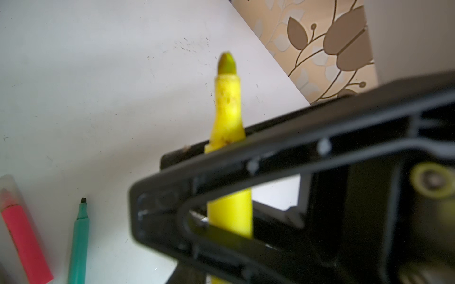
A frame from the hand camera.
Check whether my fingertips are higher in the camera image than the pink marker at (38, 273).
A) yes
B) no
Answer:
A)
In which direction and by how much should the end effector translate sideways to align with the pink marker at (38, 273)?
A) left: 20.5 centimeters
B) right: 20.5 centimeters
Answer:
A)
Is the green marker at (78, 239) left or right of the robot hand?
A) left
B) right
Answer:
A)
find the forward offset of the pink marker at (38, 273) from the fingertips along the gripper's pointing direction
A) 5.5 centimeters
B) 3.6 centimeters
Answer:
B)
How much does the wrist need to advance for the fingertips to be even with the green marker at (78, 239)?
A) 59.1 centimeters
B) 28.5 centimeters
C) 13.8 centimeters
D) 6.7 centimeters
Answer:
D)
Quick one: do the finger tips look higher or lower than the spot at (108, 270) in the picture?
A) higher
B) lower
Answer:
A)
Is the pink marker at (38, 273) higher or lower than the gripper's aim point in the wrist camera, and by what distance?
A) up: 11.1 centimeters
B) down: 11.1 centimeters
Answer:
B)
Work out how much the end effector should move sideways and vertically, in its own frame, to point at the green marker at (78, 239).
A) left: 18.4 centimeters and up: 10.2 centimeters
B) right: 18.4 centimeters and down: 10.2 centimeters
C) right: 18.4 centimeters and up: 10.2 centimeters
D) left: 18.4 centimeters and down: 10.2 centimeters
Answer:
D)
